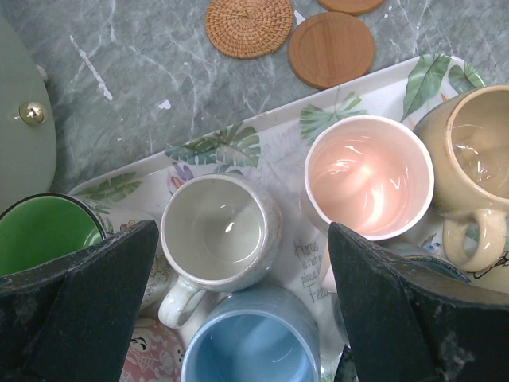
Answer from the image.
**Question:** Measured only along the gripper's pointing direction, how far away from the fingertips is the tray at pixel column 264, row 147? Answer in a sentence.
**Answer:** The axial distance from the jaws to the tray is 0.158 m.

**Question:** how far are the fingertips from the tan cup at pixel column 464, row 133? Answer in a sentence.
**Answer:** The tan cup at pixel column 464, row 133 is located 0.228 m from the end effector's fingertips.

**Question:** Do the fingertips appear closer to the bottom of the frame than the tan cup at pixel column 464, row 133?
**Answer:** Yes.

